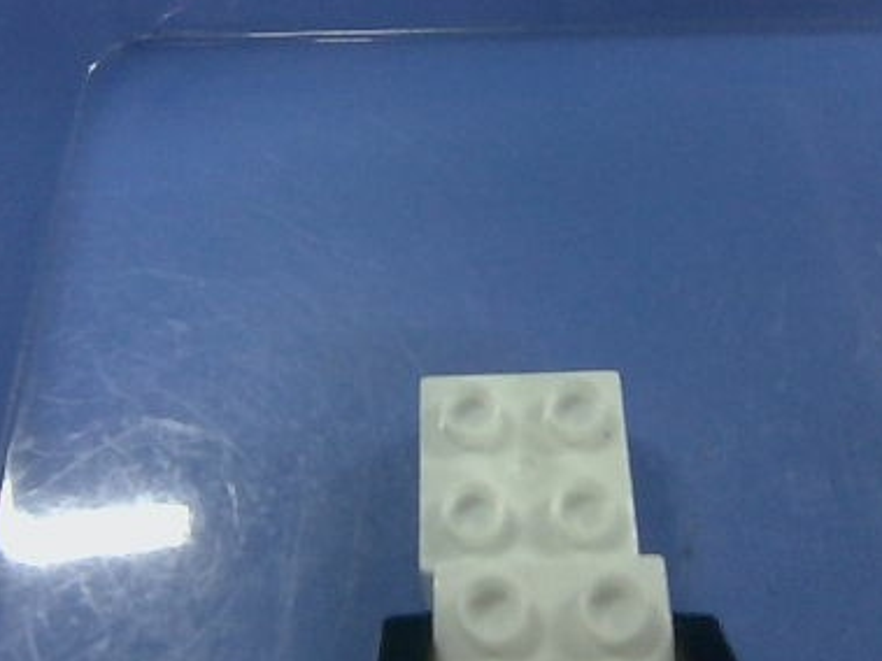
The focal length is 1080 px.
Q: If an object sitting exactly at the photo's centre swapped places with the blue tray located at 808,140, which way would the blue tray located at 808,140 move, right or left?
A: left
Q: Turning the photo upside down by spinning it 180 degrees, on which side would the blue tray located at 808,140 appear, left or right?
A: left
